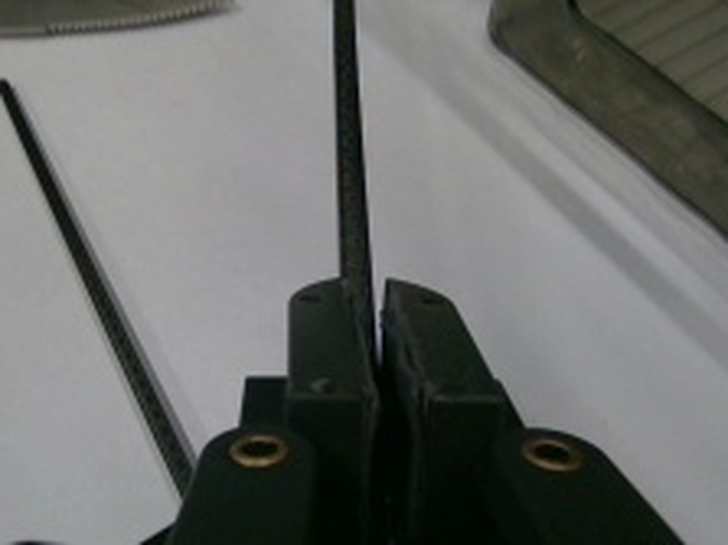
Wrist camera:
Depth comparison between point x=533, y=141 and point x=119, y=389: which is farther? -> point x=533, y=141
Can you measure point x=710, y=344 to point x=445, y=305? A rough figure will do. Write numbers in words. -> one hundred twenty-two millimetres
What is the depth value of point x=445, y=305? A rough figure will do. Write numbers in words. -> ninety-seven millimetres
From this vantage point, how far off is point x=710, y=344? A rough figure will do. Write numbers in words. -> one hundred ninety millimetres
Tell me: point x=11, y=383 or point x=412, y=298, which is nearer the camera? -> point x=412, y=298
